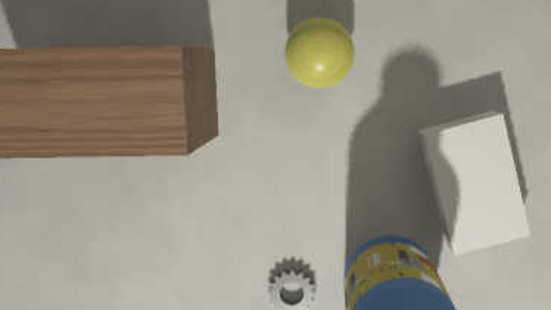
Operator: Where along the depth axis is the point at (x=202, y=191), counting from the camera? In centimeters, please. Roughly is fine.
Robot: ~38 cm
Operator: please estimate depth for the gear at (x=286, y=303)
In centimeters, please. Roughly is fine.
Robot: ~38 cm
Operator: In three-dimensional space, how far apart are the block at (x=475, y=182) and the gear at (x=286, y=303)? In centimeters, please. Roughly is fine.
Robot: ~14 cm
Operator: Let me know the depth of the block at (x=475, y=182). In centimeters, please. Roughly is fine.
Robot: ~34 cm
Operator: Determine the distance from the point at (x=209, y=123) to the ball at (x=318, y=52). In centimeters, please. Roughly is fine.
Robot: ~8 cm
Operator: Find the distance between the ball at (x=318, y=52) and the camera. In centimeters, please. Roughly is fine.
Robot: ~32 cm
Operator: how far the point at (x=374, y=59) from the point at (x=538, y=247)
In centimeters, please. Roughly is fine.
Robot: ~16 cm
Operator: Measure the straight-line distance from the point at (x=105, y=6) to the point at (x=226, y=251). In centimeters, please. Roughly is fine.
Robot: ~17 cm
